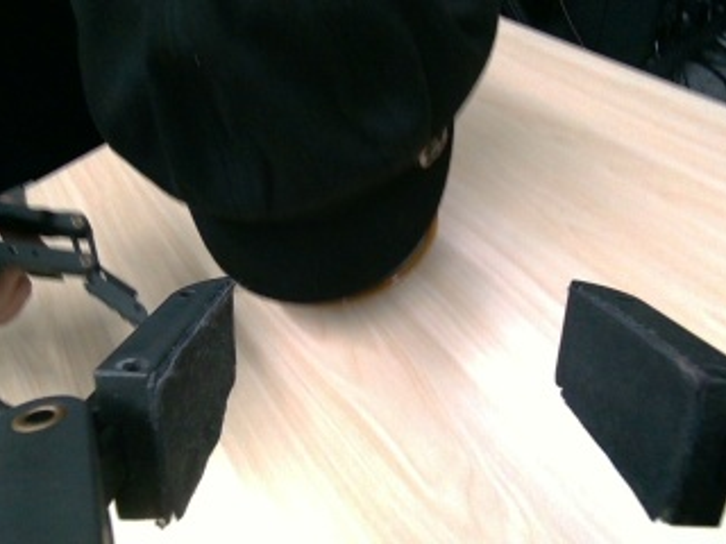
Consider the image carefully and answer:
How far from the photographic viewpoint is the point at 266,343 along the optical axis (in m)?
0.336

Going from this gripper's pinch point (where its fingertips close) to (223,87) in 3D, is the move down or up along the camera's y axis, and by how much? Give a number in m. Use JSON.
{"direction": "up", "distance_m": 0.081}

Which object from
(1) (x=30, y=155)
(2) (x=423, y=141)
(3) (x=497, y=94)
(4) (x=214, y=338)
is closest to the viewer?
(4) (x=214, y=338)

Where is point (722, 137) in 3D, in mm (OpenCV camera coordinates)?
(272, -102, 380)

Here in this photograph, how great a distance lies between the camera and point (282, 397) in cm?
31.0

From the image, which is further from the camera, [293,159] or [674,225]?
[674,225]

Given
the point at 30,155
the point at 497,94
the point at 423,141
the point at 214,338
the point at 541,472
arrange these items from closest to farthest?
the point at 214,338 < the point at 423,141 < the point at 541,472 < the point at 497,94 < the point at 30,155

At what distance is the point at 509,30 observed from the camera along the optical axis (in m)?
0.516

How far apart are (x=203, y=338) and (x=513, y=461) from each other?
9.21 inches

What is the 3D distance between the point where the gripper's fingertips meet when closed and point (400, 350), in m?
0.210

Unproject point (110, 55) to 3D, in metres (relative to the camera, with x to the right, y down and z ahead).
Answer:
(-0.116, -0.099, 0.222)

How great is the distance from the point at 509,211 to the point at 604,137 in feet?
0.364

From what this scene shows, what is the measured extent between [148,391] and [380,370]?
0.254 metres

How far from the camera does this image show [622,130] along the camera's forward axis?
0.402 meters

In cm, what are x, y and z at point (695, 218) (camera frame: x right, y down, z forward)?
(22.5, -3.6, 34.0)

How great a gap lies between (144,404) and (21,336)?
1.292ft

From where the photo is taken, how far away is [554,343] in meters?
0.303

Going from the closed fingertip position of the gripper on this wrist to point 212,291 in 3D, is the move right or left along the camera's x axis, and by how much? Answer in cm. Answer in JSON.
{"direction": "left", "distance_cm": 3.4}

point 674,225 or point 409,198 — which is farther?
point 674,225

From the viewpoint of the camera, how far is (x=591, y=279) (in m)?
0.325

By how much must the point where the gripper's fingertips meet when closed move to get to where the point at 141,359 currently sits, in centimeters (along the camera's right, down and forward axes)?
(-3.6, 0.6, -4.5)

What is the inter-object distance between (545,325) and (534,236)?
7.2 centimetres

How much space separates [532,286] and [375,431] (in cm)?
14.0

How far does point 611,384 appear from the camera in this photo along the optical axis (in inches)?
3.35

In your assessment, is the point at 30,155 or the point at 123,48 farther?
the point at 30,155

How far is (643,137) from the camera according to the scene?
39.4cm

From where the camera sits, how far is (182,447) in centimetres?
7.3
